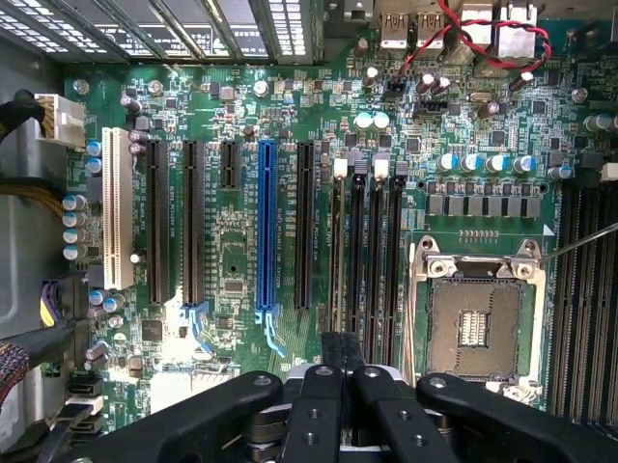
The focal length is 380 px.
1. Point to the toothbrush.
Not in the image.
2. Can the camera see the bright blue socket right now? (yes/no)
Yes.
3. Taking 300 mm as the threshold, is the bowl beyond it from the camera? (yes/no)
Not in this picture.
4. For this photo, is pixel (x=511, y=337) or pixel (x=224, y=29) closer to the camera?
pixel (x=224, y=29)
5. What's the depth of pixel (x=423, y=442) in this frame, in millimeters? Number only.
76
